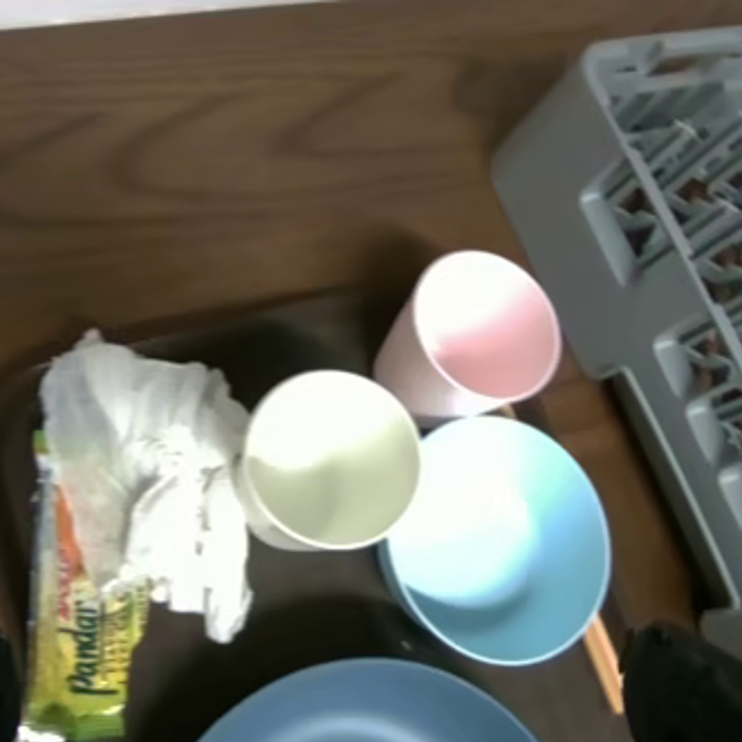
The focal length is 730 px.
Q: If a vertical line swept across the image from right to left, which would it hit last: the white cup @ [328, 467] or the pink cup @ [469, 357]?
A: the white cup
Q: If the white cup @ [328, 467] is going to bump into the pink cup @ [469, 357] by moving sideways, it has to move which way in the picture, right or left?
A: right
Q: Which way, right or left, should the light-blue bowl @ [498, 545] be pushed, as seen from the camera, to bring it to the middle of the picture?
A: left
